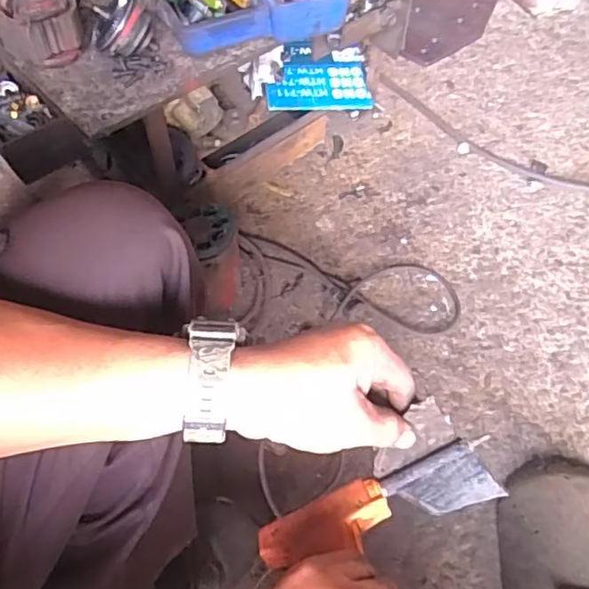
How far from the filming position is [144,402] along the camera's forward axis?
1.157 ft

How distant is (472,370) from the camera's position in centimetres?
86.2

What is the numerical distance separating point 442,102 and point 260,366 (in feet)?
3.185

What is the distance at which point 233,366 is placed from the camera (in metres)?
0.360

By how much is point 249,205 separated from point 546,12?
0.908 m

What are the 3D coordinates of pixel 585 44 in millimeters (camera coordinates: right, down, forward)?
(668, -573, 1294)

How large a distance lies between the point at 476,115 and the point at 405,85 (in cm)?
15.4

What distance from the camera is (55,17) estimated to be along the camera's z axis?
666mm

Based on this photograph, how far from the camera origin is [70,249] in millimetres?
401

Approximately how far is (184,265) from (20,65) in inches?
18.01

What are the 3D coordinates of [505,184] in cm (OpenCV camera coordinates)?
(37.9, -19.7, 104.8)

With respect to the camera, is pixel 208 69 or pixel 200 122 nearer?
pixel 208 69

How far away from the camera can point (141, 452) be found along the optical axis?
1.543 feet

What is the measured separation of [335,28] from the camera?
77.9cm

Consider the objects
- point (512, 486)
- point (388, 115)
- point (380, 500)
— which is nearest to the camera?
point (380, 500)

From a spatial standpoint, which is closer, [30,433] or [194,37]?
[30,433]

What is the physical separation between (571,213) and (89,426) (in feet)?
3.007

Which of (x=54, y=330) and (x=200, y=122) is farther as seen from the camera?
(x=200, y=122)

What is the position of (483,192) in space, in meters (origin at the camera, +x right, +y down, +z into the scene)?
(0.335, -0.181, 1.038)

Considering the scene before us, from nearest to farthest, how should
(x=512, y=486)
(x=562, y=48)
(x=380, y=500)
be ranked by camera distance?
(x=380, y=500) → (x=512, y=486) → (x=562, y=48)

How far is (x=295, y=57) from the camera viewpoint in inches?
39.54

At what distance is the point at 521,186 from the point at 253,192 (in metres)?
0.477

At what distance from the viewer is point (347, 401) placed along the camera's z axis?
1.203 feet
